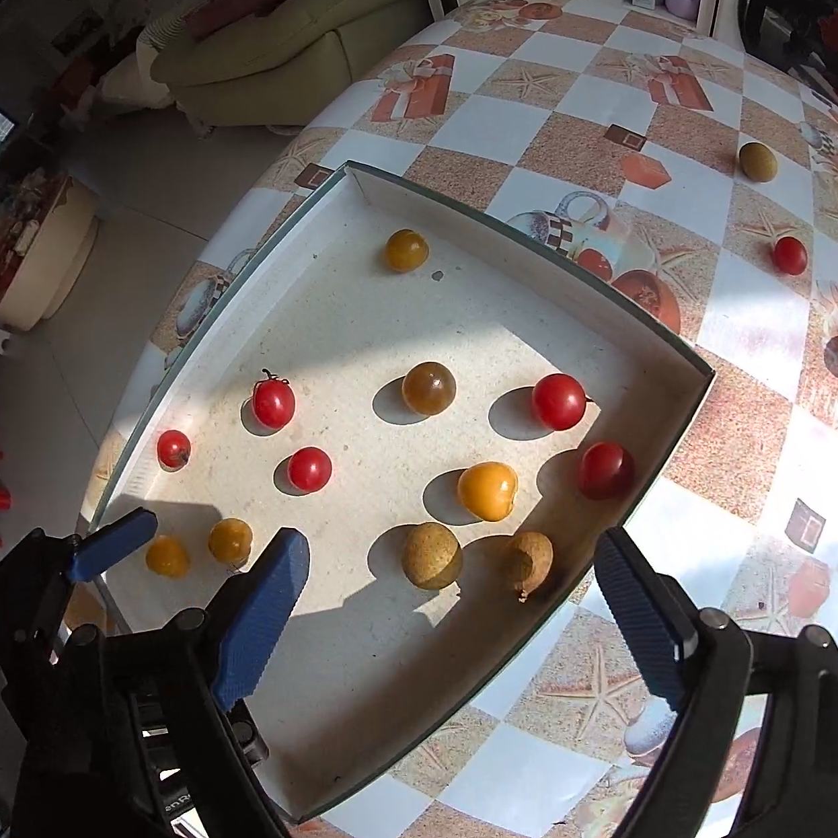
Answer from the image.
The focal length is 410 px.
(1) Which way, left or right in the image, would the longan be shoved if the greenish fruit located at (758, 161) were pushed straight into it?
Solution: left
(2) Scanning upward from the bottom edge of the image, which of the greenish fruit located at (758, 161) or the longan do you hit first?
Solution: the longan
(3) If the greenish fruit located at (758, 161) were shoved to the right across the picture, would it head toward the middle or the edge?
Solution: the edge
